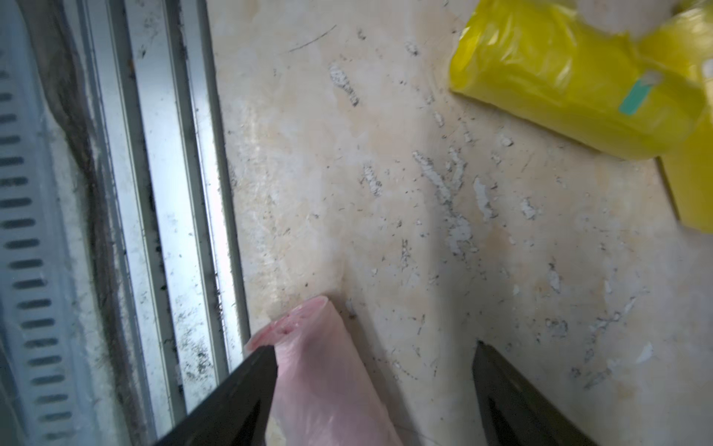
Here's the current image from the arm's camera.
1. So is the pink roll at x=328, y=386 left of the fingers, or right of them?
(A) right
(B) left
(B) left
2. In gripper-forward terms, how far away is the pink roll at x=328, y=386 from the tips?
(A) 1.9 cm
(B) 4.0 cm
(A) 1.9 cm
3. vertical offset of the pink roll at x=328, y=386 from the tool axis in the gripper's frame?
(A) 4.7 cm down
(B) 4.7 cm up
(A) 4.7 cm down
